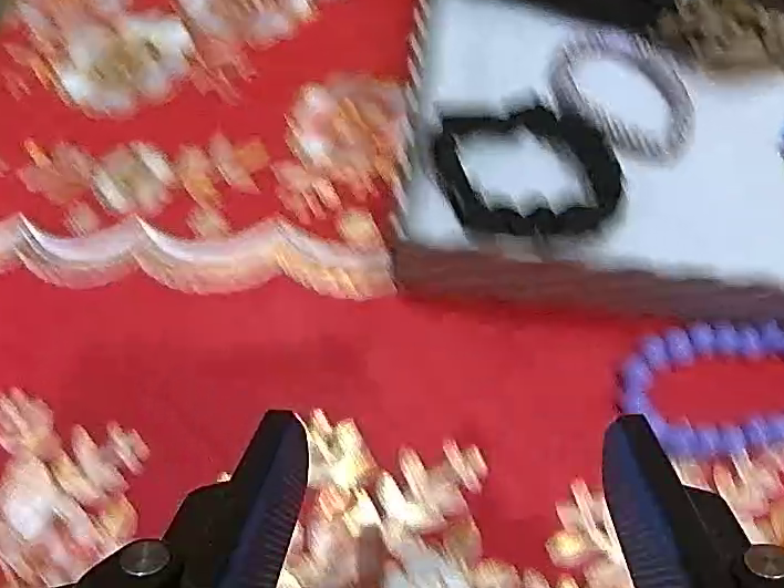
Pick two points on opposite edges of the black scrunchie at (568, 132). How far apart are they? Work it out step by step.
Physical size ≈ 6.5 cm
Opposite edges: (437, 183), (619, 163)
Size in the image = √((619 − 437)² + (183 − 163)²) = 183 px
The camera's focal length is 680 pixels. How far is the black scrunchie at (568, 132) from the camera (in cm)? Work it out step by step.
Distance = focal length × physical size ÷ size in the image = 680 × 6.5 ÷ 183 = 24.2 cm
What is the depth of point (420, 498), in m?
0.191
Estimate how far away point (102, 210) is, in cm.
22.7
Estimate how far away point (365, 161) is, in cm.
24.5
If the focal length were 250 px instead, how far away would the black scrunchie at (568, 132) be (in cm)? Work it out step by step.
Distance = focal length × physical size ÷ size in the image = 250 × 6.5 ÷ 183 = 8.9 cm
